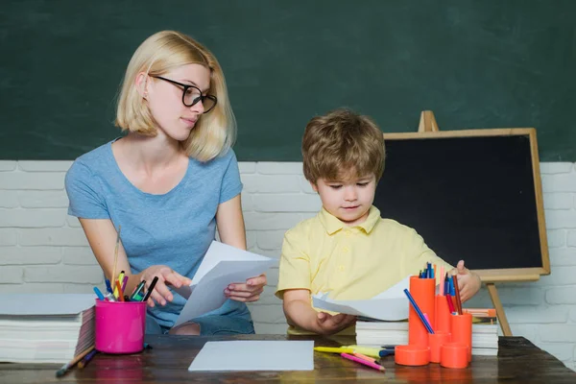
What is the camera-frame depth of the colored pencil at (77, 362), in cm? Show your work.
Edges: (56, 377), (94, 349)
Physical size across the view ≈ 9.5 cm
Size in the image = sqrt((94 - 56)^2 + (377 - 349)^2) = 47 px
Focal length ≈ 1410 px
Depth = focal length * physical size / size in the image = 1410 * 9.5 / 47 = 285.0 cm
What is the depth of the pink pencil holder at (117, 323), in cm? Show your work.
Edges: (120, 301), (120, 354)
Physical size across the view ≈ 10.9 cm
Size in the image = 354 - 301 = 53 px
Depth = focal length * physical size / size in the image = 1410 * 10.9 / 53 = 290.0 cm
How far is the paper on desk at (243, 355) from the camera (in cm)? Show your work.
Edges: (195, 356), (313, 355)
Physical size across the view ≈ 24.1 cm
Size in the image = sqrt((313 - 195)^2 + (356 - 355)^2) = 118 px
Depth = focal length * physical size / size in the image = 1410 * 24.1 / 118 = 288.0 cm
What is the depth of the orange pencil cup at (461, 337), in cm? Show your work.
Edges: (468, 313), (468, 362)
Physical size across the view ≈ 9.9 cm
Size in the image = 362 - 313 = 49 px
Depth = focal length * physical size / size in the image = 1410 * 9.9 / 49 = 284.9 cm
